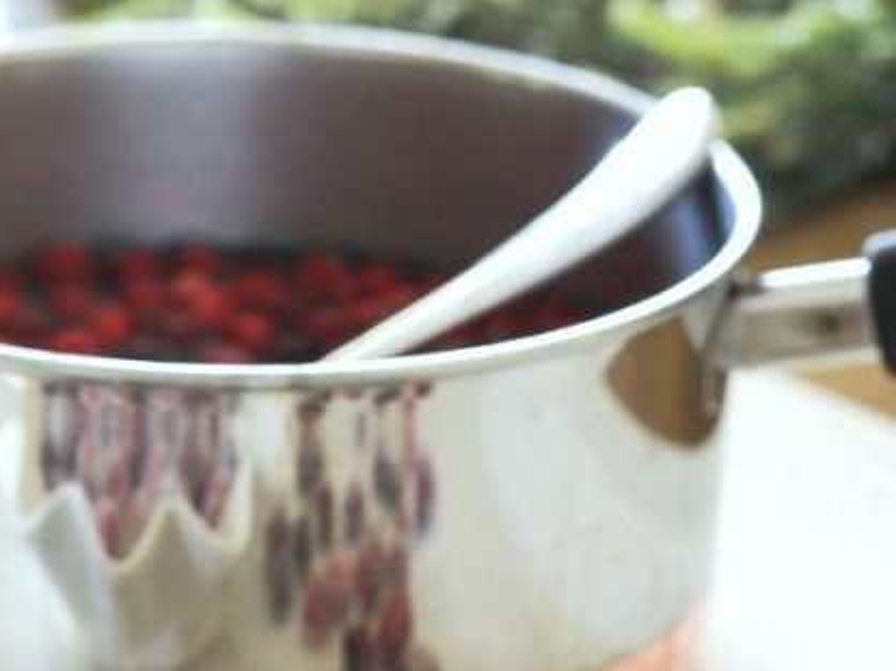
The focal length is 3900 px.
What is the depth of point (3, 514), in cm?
65.1
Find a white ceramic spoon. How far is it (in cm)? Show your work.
Location: (560, 227)
Edge pixels: (318, 365), (715, 115)
Size in the image = sqrt((715 - 318)**2 + (365 - 115)**2) = 469 px
True size ~ 8.5 cm
Distance = focal length * true size / size in the image = 3900 * 8.5 / 469 = 70.7 cm
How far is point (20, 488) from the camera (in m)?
0.647
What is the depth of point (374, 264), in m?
0.807
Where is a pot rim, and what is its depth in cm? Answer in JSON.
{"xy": [253, 374], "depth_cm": 63.0}
